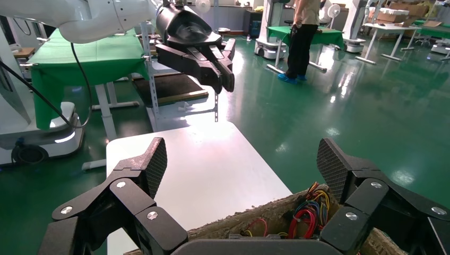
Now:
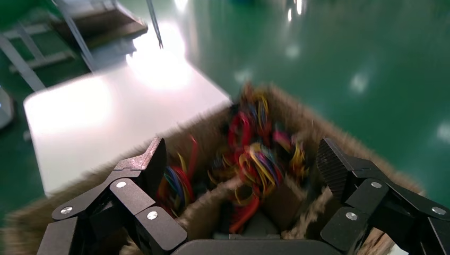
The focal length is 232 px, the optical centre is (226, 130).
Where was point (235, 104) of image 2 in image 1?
[299, 193]
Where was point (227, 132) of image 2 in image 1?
[287, 213]
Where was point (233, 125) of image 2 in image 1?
[295, 210]
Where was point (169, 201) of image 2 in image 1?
out of view
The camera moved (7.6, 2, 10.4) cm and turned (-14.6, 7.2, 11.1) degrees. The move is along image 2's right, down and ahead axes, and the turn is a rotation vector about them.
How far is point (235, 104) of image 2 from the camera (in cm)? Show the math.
Same point in image 1: (299, 193)
Lens distortion: small
Without the rotation = (299, 193) rotated by (14.6, -7.2, -11.1) degrees = (271, 120)
Disparity in x = 271 - 235 = 36 px
Pixels from centre = 271 - 226 = 45 px
Depth = (focal length * move right - pixels from centre * move ahead) / disparity = (232 * 7.6 - 45 * 10.4) / 36 = (1763.2 - 468) / 36 = 1295.2 / 36 = 36.0 cm
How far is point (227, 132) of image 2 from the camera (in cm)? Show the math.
Same point in image 1: (287, 213)
Lens distortion: small
Without the rotation = (287, 213) rotated by (14.6, -7.2, -11.1) degrees = (263, 140)
Disparity in x = 263 - 227 = 36 px
Pixels from centre = 263 - 226 = 37 px
Depth = (focal length * move right - pixels from centre * move ahead) / disparity = (232 * 7.6 - 37 * 10.4) / 36 = (1763.2 - 384.8) / 36 = 1378.4 / 36 = 38.3 cm
